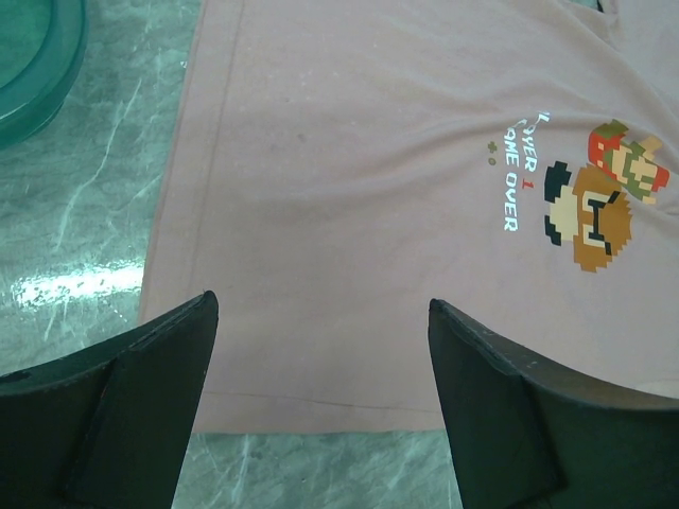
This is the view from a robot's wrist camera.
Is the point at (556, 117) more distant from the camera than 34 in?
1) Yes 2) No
2
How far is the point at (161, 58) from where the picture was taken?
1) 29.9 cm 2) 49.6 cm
1
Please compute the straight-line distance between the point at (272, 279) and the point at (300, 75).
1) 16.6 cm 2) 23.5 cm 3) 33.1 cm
1
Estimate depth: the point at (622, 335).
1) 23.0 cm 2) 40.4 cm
2
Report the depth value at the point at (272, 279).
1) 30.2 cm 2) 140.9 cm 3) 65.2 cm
1
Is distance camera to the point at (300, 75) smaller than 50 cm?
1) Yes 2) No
1
